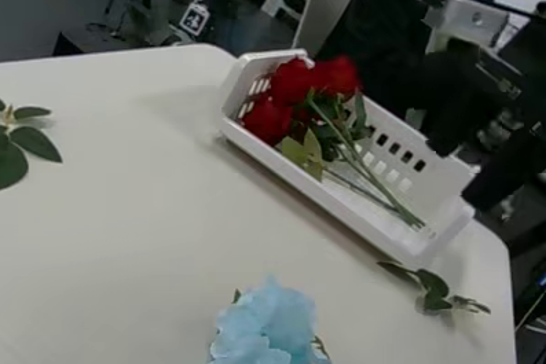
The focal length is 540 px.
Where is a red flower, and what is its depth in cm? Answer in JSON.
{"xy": [267, 121], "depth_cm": 78.4}
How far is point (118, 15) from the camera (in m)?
3.514
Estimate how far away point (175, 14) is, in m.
2.319
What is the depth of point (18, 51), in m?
2.533
